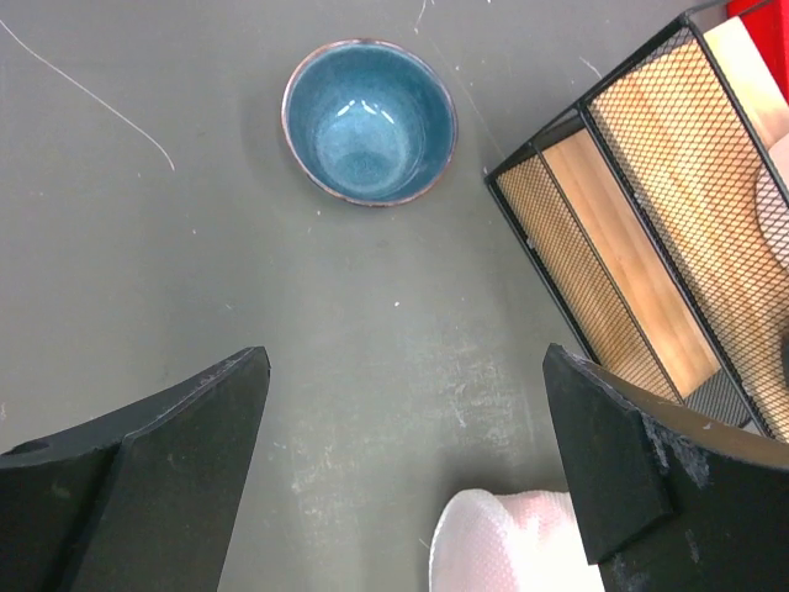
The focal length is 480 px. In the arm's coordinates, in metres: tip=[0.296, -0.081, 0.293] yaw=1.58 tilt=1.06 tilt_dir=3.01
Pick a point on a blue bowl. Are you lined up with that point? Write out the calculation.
Blue bowl: at (367, 111)
Spot straight below the gripper: (328, 374)
Offset right in the image ~ 0.028 m
Offset up in the image ~ 0.236 m
Image right, in the arm's axes = (cos(yaw), sin(yaw)) = (cos(1.58), sin(1.58)) = (-0.009, 1.000)
Image up, in the arm's axes = (-sin(yaw), cos(yaw)) = (-1.000, -0.009)
Move = offset right * image right + offset up * image up = 0.028 * (-0.009, 1.000) + 0.236 * (-1.000, -0.009) = (-0.236, 0.026) m
New position = tip + move = (0.296, -0.081) + (-0.236, 0.026) = (0.060, -0.055) m
Length of the move = sqrt((-0.236)**2 + 0.026**2) = 0.237 m
Lined up (within 0.02 m)? 0.237 >= 0.02, so no
